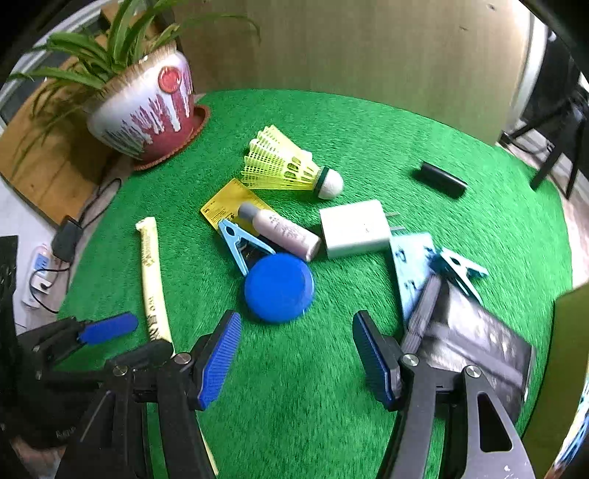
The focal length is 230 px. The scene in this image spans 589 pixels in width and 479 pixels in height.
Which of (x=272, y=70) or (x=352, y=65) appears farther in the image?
(x=272, y=70)

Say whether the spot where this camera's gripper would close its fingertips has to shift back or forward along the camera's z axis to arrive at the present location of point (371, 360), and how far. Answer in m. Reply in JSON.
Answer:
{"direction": "back", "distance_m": 0.047}

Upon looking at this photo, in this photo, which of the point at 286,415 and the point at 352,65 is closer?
the point at 286,415

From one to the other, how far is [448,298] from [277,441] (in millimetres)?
159

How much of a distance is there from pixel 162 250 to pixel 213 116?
234 mm

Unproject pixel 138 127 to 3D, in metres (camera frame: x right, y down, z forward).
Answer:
(-0.182, -0.148, 0.189)

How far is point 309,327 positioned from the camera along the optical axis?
156mm

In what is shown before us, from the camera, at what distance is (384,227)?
0.154 metres

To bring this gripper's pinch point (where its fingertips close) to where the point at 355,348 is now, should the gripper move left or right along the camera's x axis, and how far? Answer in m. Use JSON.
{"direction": "right", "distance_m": 0.040}

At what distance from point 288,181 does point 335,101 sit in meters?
0.186

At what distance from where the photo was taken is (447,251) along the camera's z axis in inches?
5.64

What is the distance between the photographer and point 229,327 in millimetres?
100

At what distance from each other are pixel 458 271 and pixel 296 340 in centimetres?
12.9

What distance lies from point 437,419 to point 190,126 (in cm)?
42.7

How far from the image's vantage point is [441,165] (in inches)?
7.74

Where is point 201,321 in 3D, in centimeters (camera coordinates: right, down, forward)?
(-7.6, 5.4, 16.9)

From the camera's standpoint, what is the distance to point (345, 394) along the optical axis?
13.3cm

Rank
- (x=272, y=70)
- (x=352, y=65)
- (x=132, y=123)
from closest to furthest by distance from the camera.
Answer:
(x=132, y=123) < (x=352, y=65) < (x=272, y=70)

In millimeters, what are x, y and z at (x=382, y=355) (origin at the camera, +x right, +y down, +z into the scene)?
(33, 38, 76)

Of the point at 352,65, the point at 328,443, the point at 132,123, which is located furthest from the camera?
the point at 352,65

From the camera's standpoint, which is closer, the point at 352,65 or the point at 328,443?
the point at 328,443

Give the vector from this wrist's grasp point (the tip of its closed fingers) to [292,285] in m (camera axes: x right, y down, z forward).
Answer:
(-0.003, -0.016, 0.024)

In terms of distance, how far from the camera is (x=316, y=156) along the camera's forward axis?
22.3 centimetres

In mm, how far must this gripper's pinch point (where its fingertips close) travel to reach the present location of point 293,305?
21

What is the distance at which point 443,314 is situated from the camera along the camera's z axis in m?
0.126

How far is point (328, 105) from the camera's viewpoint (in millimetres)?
263

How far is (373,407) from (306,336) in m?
0.072
